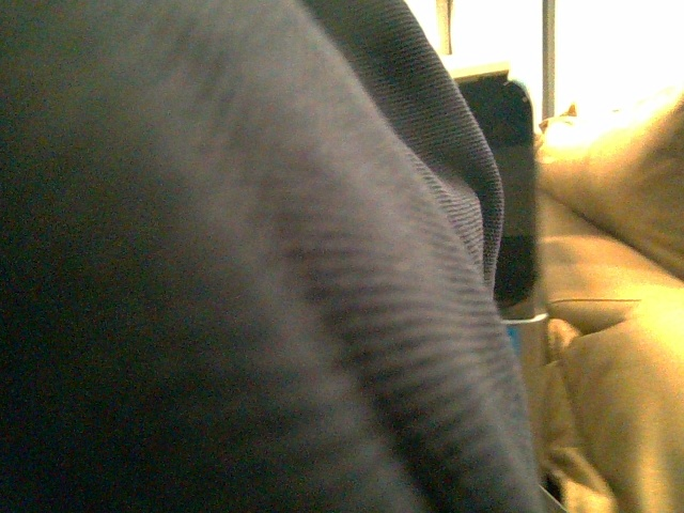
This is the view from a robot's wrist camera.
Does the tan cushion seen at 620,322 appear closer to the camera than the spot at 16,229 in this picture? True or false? False.
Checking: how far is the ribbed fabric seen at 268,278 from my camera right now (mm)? 56 millimeters.
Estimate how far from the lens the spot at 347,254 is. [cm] 6.2 centimeters.
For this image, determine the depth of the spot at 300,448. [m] 0.052 meters.
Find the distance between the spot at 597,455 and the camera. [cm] 25.7 centimeters.
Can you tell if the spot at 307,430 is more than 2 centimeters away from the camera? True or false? True.
